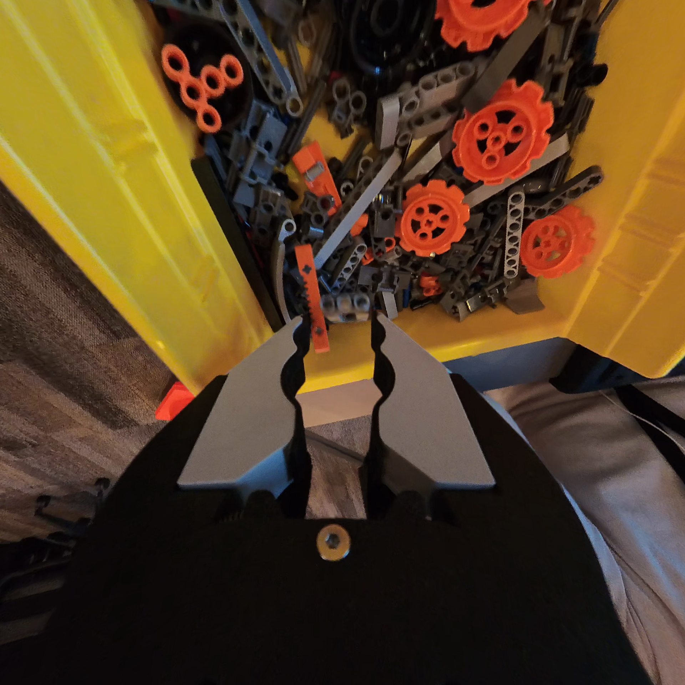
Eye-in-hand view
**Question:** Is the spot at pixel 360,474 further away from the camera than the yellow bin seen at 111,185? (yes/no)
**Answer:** yes

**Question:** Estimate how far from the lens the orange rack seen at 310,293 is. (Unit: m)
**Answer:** roughly 0.139m

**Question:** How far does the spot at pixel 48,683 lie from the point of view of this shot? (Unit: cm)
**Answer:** roughly 3.9cm

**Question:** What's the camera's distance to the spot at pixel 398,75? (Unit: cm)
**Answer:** roughly 11.7cm

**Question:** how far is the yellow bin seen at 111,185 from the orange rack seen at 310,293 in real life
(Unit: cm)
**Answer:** roughly 8.0cm

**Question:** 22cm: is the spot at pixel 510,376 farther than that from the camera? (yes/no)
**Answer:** yes

